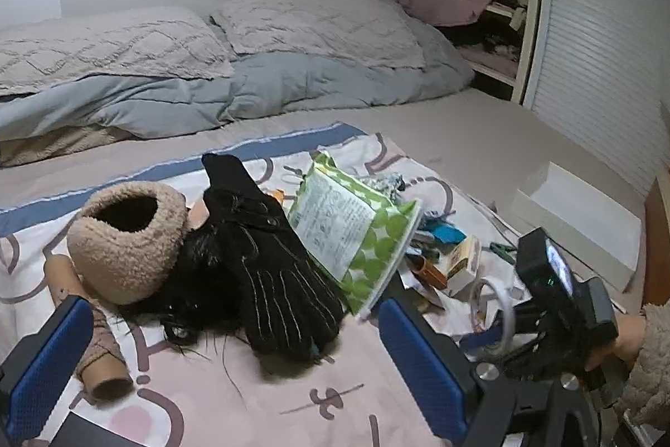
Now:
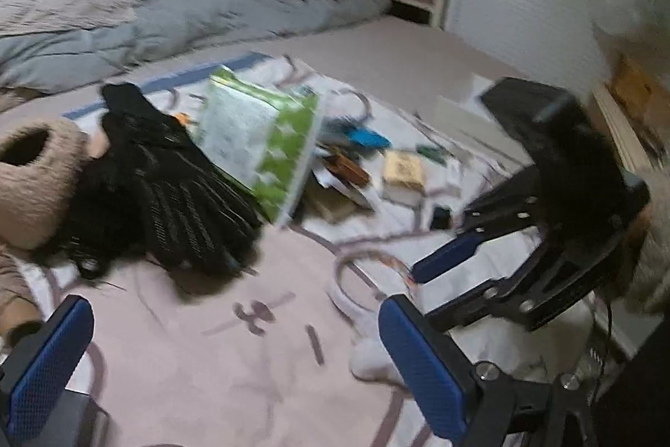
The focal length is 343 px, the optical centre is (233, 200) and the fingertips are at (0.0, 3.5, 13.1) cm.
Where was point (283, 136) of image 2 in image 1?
[377, 238]
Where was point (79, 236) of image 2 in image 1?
[175, 306]
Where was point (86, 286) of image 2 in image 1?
[172, 350]
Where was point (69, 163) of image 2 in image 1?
[173, 237]
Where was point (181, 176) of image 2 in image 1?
[280, 265]
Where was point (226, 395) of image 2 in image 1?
out of view
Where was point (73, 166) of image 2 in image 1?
[176, 240]
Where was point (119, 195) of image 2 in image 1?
[216, 272]
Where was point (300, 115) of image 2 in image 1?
[395, 221]
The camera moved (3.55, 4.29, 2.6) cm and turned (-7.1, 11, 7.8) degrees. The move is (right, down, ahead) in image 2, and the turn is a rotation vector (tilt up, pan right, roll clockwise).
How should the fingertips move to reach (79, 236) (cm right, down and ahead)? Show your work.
Same point in image 1: (175, 306)
Lens distortion: too large to triangulate
Estimated depth ≈ 29.2 cm
Right of the camera ≈ -14.2 cm
Down from the camera ≈ 3.3 cm
From the fingertips = (right, down, depth) - fingertips = (-14.2, 3.3, 29.2) - (0.0, 3.5, 13.1) = (-14.2, -0.2, 16.1) cm
Between the fingers? no
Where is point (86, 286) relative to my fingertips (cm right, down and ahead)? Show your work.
Same point in image 1: (172, 350)
Lens distortion: too large to triangulate
Estimated depth ≈ 29.8 cm
Right of the camera ≈ -14.0 cm
Down from the camera ≈ 8.2 cm
From the fingertips = (right, down, depth) - fingertips = (-14.0, 8.2, 29.8) - (0.0, 3.5, 13.1) = (-14.0, 4.7, 16.7) cm
Between the fingers? no
